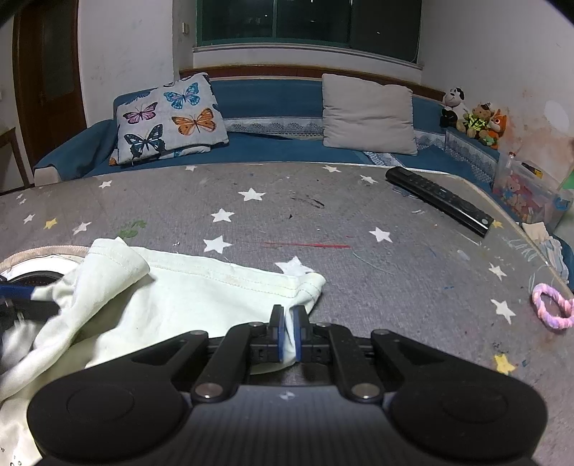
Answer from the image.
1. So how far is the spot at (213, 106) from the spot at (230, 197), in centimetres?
130.8 cm.
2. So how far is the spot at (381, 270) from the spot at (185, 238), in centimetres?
17.7 cm.
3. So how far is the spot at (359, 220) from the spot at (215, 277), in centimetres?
15.6 cm.
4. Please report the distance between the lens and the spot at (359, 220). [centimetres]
26.9 cm.
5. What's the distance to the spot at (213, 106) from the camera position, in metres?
1.315 m.
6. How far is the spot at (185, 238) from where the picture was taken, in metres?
0.235 m.
